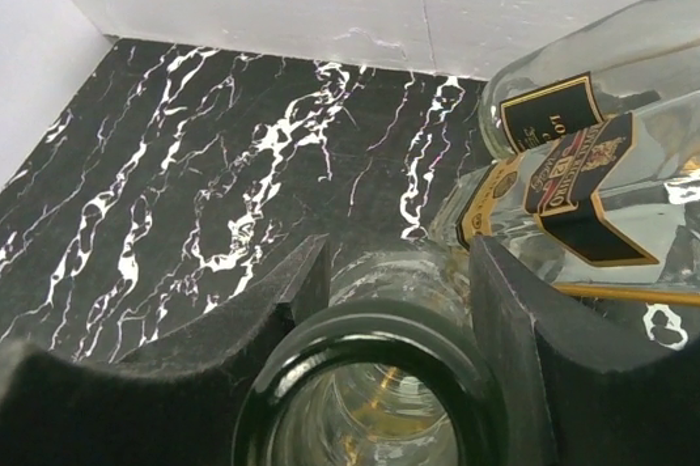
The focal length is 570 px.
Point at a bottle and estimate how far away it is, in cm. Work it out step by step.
Location: (664, 202)
Endpoints: (693, 290), (698, 91)
Span in pixels = sqrt((698 - 693)^2 + (290 - 91)^2) = 199 px
True span ≈ 7.8 cm
Depth = focal length * true span / span in pixels = 570 * 7.8 / 199 = 22.3 cm
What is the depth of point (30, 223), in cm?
48.8
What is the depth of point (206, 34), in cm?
56.4
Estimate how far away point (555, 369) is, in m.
0.066
